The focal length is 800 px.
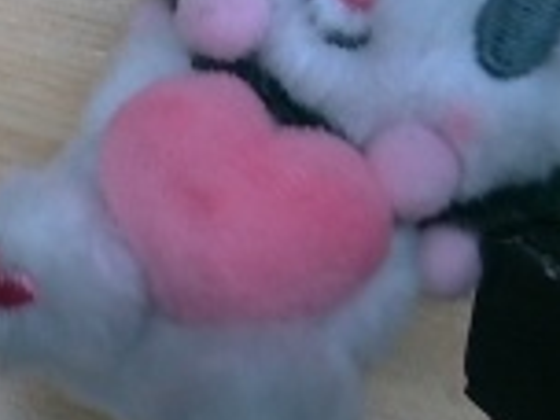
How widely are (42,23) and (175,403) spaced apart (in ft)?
0.23

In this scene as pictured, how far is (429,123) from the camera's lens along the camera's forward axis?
9.6 cm

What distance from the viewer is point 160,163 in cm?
7.8

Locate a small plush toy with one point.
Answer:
[318, 134]

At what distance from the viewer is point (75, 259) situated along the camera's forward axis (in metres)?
0.08

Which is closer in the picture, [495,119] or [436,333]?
[495,119]

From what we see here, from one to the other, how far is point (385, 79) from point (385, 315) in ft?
0.09

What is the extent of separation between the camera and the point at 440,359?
13.7cm

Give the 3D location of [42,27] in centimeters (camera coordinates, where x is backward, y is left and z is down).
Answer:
(-12.3, 3.8, -2.9)

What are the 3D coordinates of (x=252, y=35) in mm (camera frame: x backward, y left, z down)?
(-83, 3, -18)

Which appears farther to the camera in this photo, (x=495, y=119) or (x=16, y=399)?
(x=16, y=399)

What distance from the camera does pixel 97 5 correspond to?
0.407 feet

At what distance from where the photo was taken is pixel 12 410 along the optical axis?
12.4 centimetres

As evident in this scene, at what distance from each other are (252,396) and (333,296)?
0.01 meters

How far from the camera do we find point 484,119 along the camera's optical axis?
0.10 m

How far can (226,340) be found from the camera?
0.09m

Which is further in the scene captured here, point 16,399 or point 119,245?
point 16,399
